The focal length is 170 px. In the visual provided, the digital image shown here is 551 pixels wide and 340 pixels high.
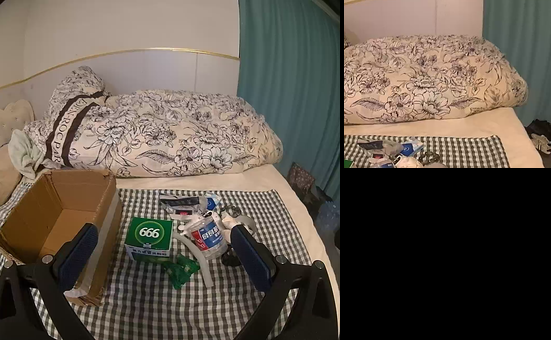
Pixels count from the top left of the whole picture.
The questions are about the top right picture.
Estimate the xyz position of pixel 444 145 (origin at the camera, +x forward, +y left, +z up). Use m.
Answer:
(0.494, 0.008, -0.184)

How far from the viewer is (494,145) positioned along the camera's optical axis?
479 millimetres

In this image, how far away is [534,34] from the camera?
124.7cm

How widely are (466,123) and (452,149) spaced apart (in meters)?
0.15

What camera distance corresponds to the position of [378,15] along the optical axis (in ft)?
3.85

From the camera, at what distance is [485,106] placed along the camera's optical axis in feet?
2.17

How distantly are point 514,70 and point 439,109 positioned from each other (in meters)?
0.46

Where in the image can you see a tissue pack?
(411, 148)

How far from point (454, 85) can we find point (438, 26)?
709 mm

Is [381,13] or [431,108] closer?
[431,108]

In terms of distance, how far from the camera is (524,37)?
1.26 meters

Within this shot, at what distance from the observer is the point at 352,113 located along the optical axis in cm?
56.0

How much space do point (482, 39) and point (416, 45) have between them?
380mm

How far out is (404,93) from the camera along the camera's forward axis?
61.0 centimetres

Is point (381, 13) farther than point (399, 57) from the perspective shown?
Yes

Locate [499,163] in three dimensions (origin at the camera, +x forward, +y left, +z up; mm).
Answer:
(416, -147, -205)

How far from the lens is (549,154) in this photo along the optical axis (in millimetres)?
1302

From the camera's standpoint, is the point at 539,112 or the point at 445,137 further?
the point at 539,112
